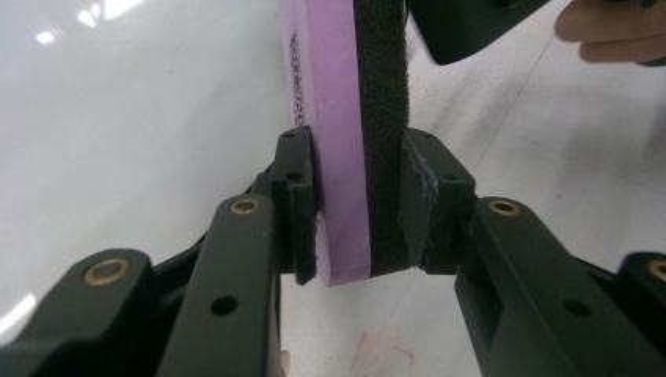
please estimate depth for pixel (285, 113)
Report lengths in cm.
The camera sees pixel (285, 113) at a depth of 24.1 cm.
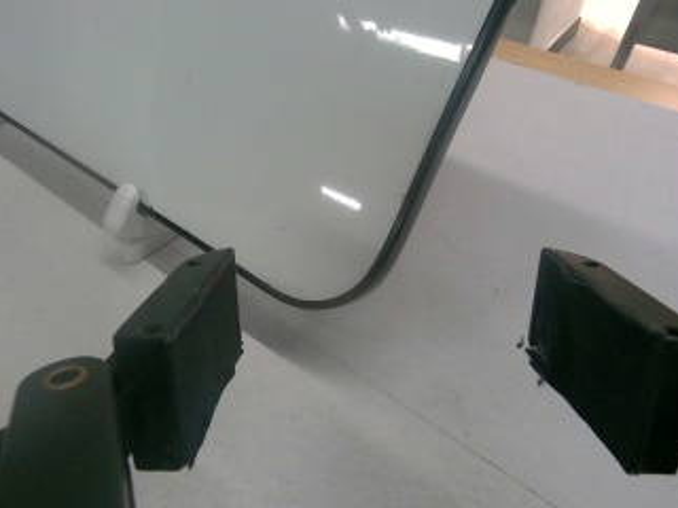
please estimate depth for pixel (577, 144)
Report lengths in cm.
The camera sees pixel (577, 144) at a depth of 28.2 cm.
